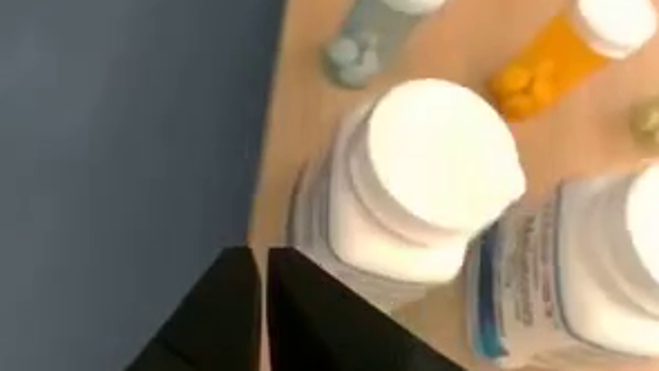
> Please tell me the depth of the surface at [307, 25] as seen from the camera. Use inches.
~10.9 inches.
> Please tell me the depth of the surface at [231, 101] as seen from the camera. Use inches.
~12.0 inches.
> Please tell me the depth of the surface at [1, 70] as seen from the camera. Use inches.
~11.0 inches.
> Please tell me the depth of the surface at [604, 314] as seen from the camera. Use inches.
~7.9 inches.
> Please tell me the depth of the surface at [61, 235] as seen from the camera. Use inches.
~10.4 inches.
> Please tell me the depth of the surface at [123, 43] as seen from the camera. Use inches.
~11.8 inches.
> Find the depth of the surface at [443, 293]. Use inches.
~10.0 inches.
> how far between the surface at [231, 101] and the surface at [604, 314]
Use inches.
~6.6 inches.
